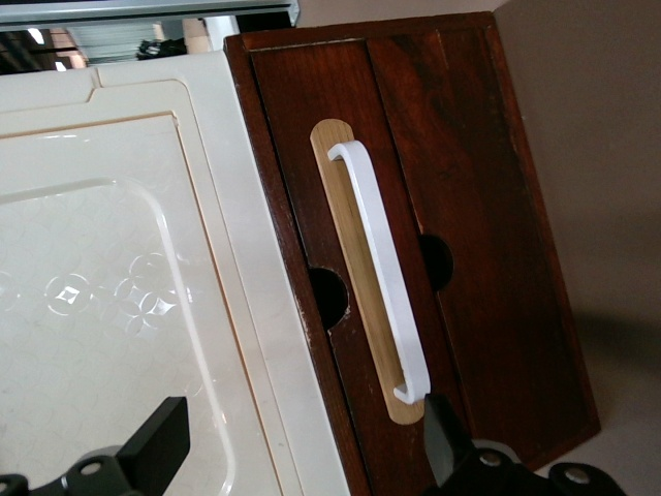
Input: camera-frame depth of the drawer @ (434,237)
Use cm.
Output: 28.3 cm
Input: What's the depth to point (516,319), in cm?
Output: 30.0 cm
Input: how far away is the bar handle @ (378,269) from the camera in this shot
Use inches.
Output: 9.3 in
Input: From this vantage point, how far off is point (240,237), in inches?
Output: 9.7 in
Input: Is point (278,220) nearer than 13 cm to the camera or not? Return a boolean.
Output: false
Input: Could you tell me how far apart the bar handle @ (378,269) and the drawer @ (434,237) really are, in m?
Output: 0.067 m
